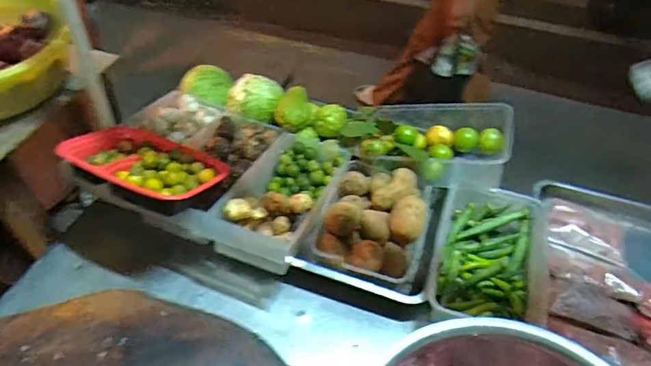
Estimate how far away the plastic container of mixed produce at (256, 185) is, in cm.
78.7
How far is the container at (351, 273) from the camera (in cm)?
77.1
